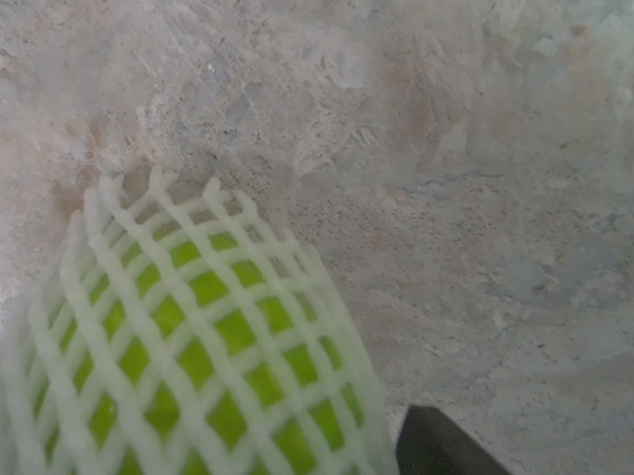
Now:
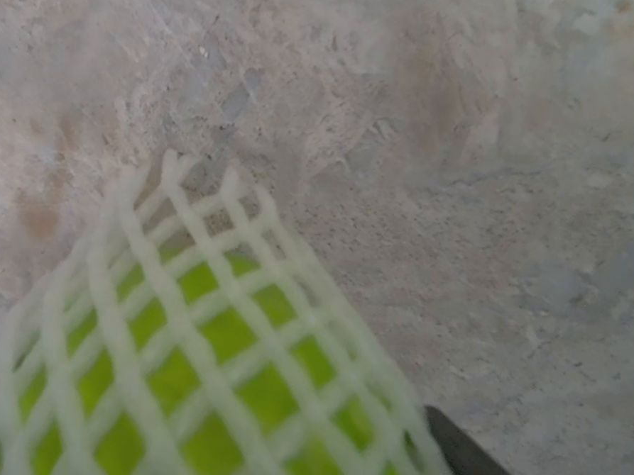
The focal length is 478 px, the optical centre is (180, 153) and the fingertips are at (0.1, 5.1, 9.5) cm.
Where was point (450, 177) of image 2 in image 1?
[424, 178]
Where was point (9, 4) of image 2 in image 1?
[50, 28]
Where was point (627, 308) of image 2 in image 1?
[585, 296]
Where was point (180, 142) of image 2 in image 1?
[190, 144]
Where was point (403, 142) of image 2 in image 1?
[382, 146]
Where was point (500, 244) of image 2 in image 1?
[469, 237]
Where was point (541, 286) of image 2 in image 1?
[506, 275]
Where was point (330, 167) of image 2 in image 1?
[319, 167]
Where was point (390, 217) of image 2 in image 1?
[371, 211]
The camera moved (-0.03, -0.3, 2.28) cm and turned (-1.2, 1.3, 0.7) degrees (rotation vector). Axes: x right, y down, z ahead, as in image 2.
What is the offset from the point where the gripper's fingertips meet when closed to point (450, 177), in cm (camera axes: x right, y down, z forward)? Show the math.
Match in image 1: (424, 178)
Lens distortion: small
Corrected for the turn = (424, 178) rotated by (1.2, -1.3, -0.7) degrees = (411, 165)
Shift in x = 411 - 450 = -39 px
Pixels from centre = 411 - 180 = 231 px
Depth = (focal length * move right - pixels from centre * move ahead) / shift = (478 * (-0.03) - 231 * 2.28) / (-39) = (-14.34 - 526.68) / (-39) = -541.02 / (-39) = 13.9 cm
Right of the camera = (x - centre x) * depth / focal length = (450 - 180) * 13.9 / 478 = 7.9 cm
Down from the camera = (y - centre y) * depth / focal length = (177 - 153) * 13.9 / 478 = 0.7 cm
From the fingertips = (right, down, depth) - fingertips = (7.9, 0.7, 13.9) - (0.1, 5.1, 9.5) = (7.8, -4.4, 4.4) cm
Between the fingers? no
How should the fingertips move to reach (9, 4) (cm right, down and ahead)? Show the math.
Match in image 1: (50, 28)
Lens distortion: small
Corrected for the turn = (50, 28) rotated by (1.2, -1.3, -0.7) degrees = (36, 18)
Shift in x = 36 - 9 = 27 px
Pixels from centre = 36 - 180 = -144 px
Depth = (focal length * move right - pixels from centre * move ahead) / shift = (478 * (-0.03) - (-144) * 2.28) / 27 = (-14.34 - (-328.32)) / 27 = 313.98 / 27 = 11.6 cm
Right of the camera ~ -4.1 cm
Down from the camera ~ -3.4 cm
From the fingertips = (right, down, depth) - fingertips = (-4.1, -3.4, 11.6) - (0.1, 5.1, 9.5) = (-4.2, -8.5, 2.1) cm
Between the fingers? no
